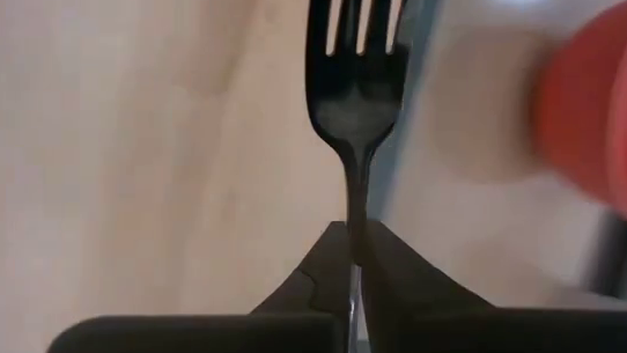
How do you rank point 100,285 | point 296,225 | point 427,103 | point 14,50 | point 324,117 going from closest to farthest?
point 324,117, point 14,50, point 100,285, point 296,225, point 427,103

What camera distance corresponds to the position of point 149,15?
0.520 feet

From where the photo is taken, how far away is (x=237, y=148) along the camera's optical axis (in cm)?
18.4

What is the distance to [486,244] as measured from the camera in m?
0.273

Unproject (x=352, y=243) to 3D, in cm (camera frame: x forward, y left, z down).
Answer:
(8.9, -0.9, 1.6)

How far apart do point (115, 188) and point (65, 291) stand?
0.049 m

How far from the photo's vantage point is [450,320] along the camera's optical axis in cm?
5.0

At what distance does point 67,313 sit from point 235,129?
0.110 meters

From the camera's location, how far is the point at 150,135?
0.167m

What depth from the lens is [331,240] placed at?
90mm

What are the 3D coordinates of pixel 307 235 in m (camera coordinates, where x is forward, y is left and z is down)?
(0.208, 0.003, 0.033)

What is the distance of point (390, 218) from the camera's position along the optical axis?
23.1 cm

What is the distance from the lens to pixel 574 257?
0.326 metres

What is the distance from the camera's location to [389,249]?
8.4 centimetres

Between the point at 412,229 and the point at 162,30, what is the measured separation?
179mm

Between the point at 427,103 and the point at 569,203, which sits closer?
the point at 427,103

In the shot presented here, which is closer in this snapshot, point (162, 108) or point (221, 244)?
point (162, 108)

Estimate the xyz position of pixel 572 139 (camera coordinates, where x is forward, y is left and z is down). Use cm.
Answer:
(23.1, -16.1, -2.3)

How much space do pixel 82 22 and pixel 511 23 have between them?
0.819 ft

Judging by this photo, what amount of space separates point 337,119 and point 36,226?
13.9cm

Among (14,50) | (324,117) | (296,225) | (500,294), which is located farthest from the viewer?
(500,294)

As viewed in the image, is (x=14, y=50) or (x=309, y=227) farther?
(x=309, y=227)

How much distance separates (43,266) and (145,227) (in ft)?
0.137
